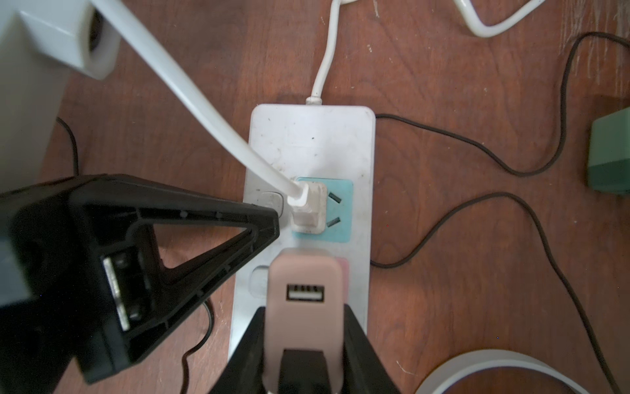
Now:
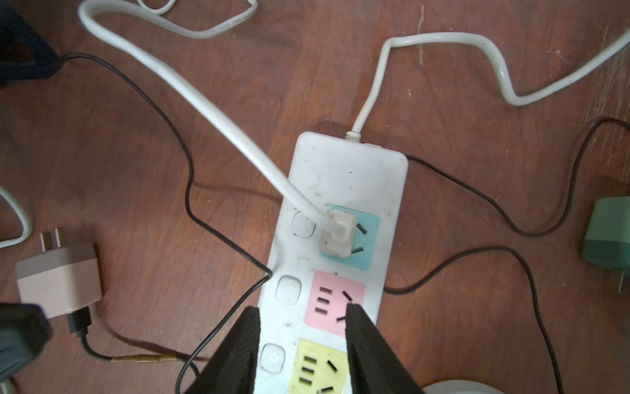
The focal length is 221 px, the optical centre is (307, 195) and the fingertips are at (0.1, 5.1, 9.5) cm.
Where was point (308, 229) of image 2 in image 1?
[276, 209]
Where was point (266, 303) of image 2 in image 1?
[241, 300]
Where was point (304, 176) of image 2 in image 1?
[264, 151]
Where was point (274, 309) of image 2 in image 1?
[249, 305]
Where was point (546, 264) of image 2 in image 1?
[550, 203]
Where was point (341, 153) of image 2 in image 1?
[299, 120]
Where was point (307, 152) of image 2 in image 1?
[262, 125]
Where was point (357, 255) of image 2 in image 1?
[334, 228]
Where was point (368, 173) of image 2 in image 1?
[333, 135]
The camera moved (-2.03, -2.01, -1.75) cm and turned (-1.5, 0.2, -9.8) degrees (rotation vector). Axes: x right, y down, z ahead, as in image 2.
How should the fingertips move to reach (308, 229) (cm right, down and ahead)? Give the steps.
Match in image 1: (276, 209)
Lens distortion: small
Without the rotation = (276, 209) rotated by (1.5, -0.2, 9.8) degrees = (274, 198)
Shift in x = 274 - 308 = -34 px
Pixels from centre = 274 - 307 = -33 px
Depth = (focal length · move right - pixels from centre · move ahead) / shift = (221 · (-2.03) - (-33) · (-1.75)) / (-34) = (-448.63 - 57.75) / (-34) = -506.38 / (-34) = 14.9 cm
Right of the camera ≈ 0.1 cm
Down from the camera ≈ 2.1 cm
From the fingertips = (right, down, depth) - fingertips = (0.1, 2.1, 14.9) - (0.1, 5.1, 9.5) = (0.0, -3.0, 5.4) cm
Between the fingers? no
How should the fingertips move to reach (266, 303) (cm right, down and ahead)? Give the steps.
Match in image 1: (241, 300)
Lens distortion: small
Without the rotation = (241, 300) rotated by (1.5, -0.2, 9.8) degrees = (225, 281)
Shift in x = 225 - 266 = -41 px
Pixels from centre = 225 - 307 = -82 px
Depth = (focal length · move right - pixels from centre · move ahead) / shift = (221 · (-2.03) - (-82) · (-1.75)) / (-41) = (-448.63 - 143.5) / (-41) = -592.13 / (-41) = 14.4 cm
Right of the camera ≈ -2.7 cm
Down from the camera ≈ 6.6 cm
From the fingertips = (right, down, depth) - fingertips = (-2.7, 6.6, 14.4) - (0.1, 5.1, 9.5) = (-2.8, 1.5, 4.9) cm
Between the fingers? no
